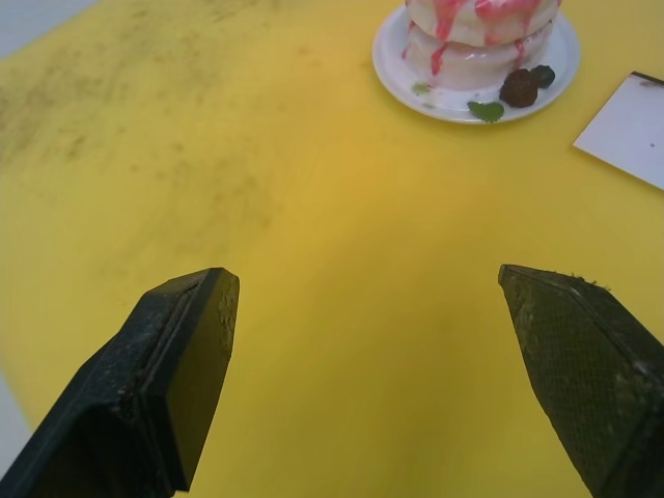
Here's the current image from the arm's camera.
Someone directly behind the camera, looking where it looks, wants to face the pink cake. Should they turn right or left?
Right

Which side of the image centre has room free of the dark berry, right or left?
Left

Laying a cloth over one half of the frame, left or right, which half leaves the dark berry uncovered?
Left

Would cropping away the right half of this picture keep the pink cake in view?
No

